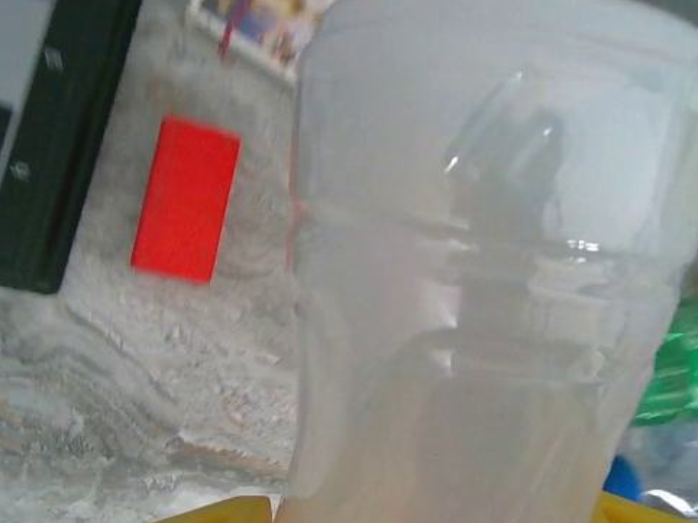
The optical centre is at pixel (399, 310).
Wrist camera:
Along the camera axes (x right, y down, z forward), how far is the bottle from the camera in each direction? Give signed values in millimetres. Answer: 13, 0, 75
